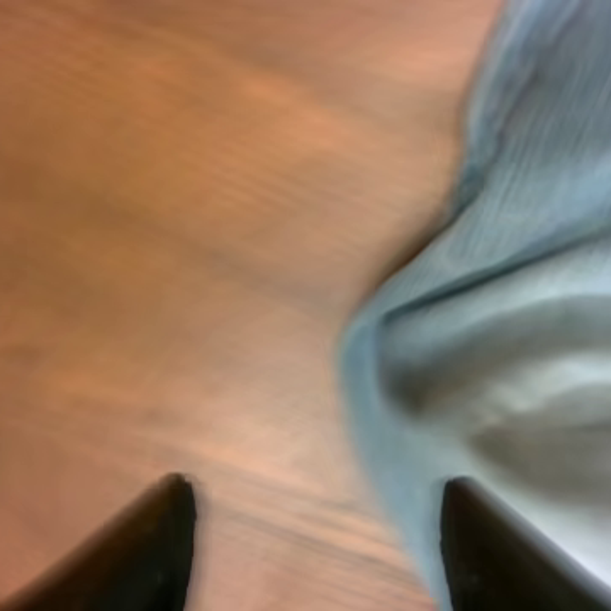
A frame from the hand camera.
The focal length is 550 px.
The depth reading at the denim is 8.3 in.
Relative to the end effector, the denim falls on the right.
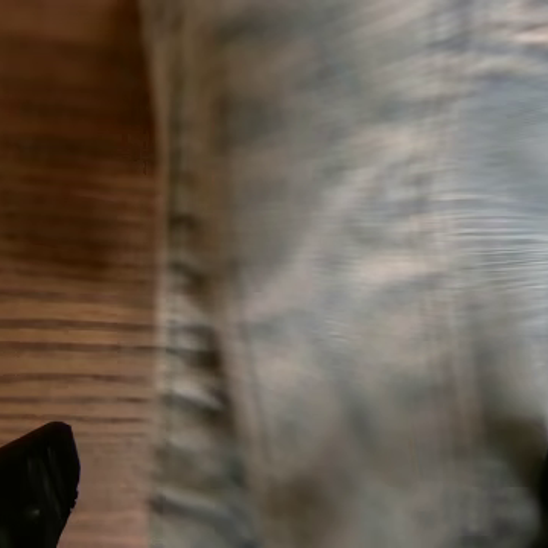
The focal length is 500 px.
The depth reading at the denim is 5.0 in.
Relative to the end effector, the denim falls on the right.
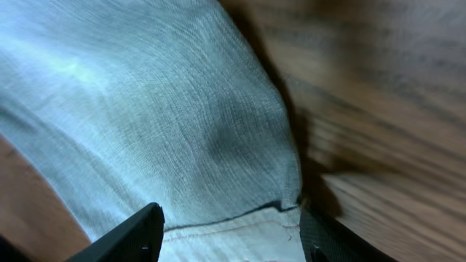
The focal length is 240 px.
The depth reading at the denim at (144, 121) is 5.6 in.
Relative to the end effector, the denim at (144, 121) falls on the left.
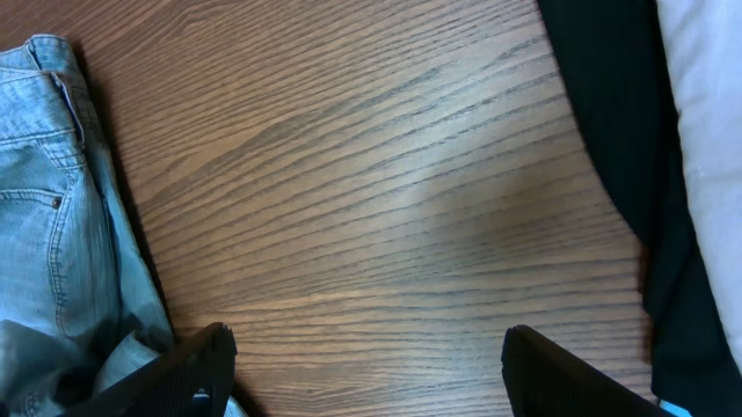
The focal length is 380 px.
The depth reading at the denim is 11.5 in.
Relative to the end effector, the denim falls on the left.
